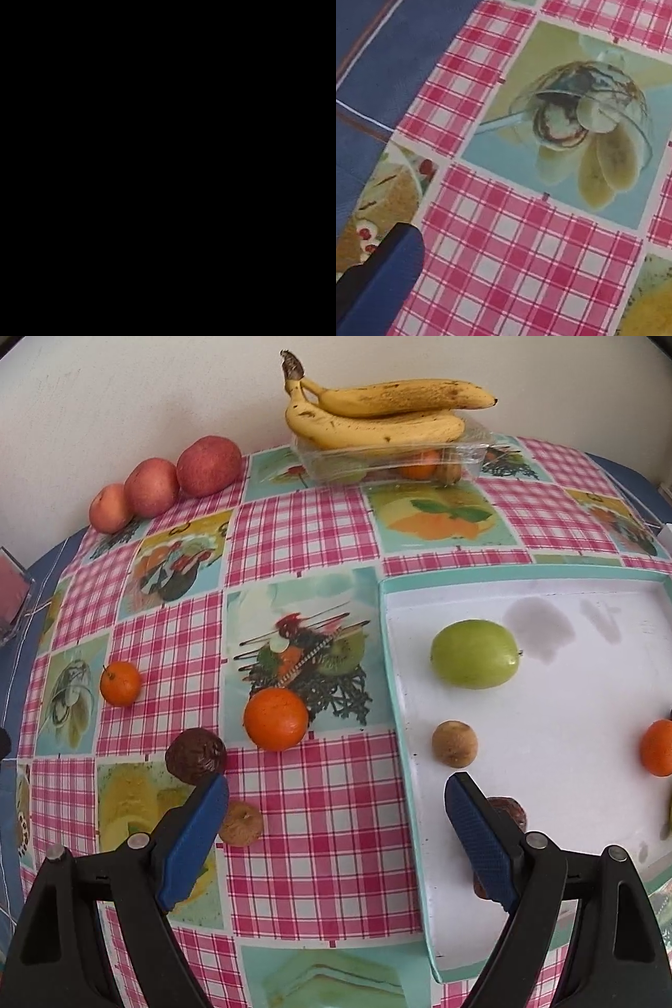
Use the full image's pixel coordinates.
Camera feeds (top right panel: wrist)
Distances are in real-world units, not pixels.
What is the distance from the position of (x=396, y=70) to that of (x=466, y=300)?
0.165m

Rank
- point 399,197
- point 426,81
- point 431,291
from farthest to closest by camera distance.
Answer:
point 426,81 > point 399,197 > point 431,291

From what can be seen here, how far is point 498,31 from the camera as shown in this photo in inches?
10.01

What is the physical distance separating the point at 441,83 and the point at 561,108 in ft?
0.279

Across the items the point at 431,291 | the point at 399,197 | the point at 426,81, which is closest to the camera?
the point at 431,291

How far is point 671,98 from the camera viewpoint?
21.7cm

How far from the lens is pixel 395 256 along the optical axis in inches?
3.80

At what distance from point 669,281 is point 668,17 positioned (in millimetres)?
182

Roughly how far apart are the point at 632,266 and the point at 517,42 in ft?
0.544

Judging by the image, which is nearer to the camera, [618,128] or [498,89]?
[618,128]

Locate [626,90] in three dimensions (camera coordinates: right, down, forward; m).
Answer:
(0.078, -0.049, 0.224)

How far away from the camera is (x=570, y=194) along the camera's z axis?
210 mm

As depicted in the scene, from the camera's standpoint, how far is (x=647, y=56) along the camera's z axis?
0.747ft

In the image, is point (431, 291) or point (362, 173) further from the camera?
point (362, 173)

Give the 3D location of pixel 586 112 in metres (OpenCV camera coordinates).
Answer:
(0.051, -0.034, 0.224)

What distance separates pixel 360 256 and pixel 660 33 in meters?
0.250

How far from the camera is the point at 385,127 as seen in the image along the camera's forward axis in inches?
9.60

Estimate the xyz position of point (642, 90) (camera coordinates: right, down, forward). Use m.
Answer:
(0.089, -0.049, 0.222)

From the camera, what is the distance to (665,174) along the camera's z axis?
0.204 metres

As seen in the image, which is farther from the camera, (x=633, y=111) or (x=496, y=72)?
(x=496, y=72)

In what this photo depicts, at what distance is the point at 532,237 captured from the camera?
20.6 cm

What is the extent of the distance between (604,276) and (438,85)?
0.531 ft

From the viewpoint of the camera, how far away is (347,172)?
238 millimetres
